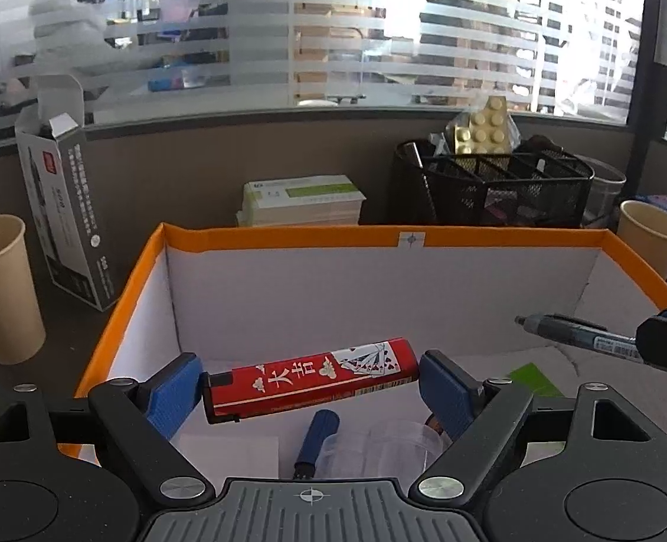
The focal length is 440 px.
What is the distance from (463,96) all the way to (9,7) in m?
0.422

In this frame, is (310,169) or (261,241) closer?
(261,241)

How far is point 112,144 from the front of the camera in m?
0.316

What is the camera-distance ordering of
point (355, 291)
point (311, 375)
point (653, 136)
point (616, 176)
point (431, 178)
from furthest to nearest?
1. point (653, 136)
2. point (616, 176)
3. point (431, 178)
4. point (355, 291)
5. point (311, 375)

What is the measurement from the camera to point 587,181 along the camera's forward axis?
354 millimetres

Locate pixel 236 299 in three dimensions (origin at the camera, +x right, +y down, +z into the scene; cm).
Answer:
(-5.7, 1.7, 25.6)

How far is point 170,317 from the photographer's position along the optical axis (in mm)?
253

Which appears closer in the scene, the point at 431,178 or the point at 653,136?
the point at 431,178

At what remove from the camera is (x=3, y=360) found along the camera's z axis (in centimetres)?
25.4

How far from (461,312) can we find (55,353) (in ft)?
0.945

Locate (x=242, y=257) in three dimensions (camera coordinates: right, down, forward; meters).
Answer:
(-0.050, -0.007, 0.239)

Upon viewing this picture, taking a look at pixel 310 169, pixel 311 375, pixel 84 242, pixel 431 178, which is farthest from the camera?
pixel 310 169

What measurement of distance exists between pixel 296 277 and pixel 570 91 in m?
0.415

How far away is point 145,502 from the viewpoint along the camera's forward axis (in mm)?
58

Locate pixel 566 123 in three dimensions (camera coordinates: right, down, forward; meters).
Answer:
(0.279, -0.172, 0.450)

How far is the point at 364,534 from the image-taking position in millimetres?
50

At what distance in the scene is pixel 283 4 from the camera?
12.06 inches

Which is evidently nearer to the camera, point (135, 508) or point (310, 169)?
point (135, 508)

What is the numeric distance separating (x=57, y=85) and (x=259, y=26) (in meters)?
0.165

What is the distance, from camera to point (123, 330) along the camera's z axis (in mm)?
174

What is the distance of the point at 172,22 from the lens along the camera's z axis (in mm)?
287

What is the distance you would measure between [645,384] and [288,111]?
1.100 ft

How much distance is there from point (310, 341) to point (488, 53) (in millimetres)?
329
